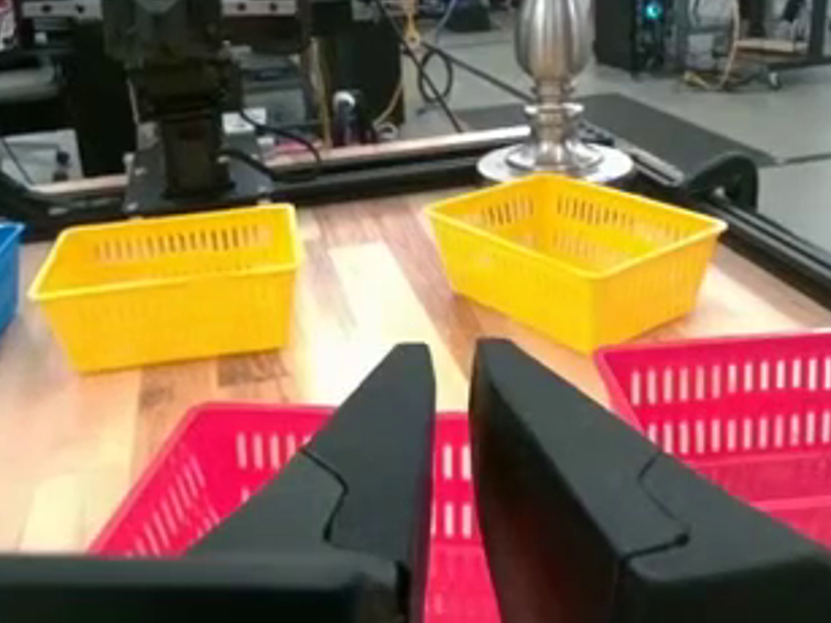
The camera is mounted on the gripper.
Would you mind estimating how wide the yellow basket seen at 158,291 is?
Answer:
14.3 centimeters.
